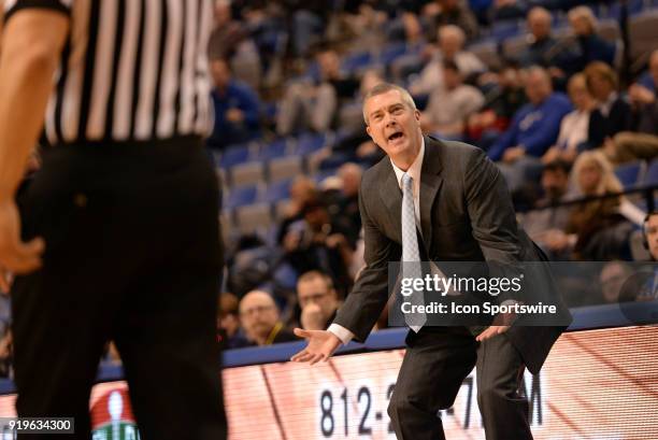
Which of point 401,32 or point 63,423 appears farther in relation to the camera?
point 401,32

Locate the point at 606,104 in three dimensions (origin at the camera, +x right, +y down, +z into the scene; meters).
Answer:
(2.13, -0.88, 15.77)

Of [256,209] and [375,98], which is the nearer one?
[375,98]

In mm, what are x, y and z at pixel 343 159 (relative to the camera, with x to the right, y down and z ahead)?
(146, -607, 20766)

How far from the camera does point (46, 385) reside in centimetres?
419

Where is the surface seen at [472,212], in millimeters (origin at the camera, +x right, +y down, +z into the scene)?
(552, -29, 7913)

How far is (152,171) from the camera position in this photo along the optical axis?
4.13 m

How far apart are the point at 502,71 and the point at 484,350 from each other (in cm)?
1153

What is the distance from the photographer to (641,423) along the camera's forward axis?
27.6 ft

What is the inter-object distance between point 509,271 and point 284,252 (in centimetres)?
942

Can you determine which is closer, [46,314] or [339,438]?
[46,314]

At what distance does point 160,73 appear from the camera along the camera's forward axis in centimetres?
429

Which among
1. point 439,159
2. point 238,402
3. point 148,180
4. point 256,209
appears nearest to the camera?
point 148,180

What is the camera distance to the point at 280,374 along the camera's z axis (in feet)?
31.7

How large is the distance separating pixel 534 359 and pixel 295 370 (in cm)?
193

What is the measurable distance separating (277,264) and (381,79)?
5.75 meters

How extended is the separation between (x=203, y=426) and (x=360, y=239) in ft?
37.7

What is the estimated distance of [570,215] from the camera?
13.6 meters

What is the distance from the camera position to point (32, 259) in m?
3.93

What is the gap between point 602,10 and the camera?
69.1 ft

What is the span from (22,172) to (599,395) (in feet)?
16.3

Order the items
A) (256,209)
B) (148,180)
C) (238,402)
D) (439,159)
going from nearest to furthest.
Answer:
(148,180) < (439,159) < (238,402) < (256,209)

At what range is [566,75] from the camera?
18.6 m
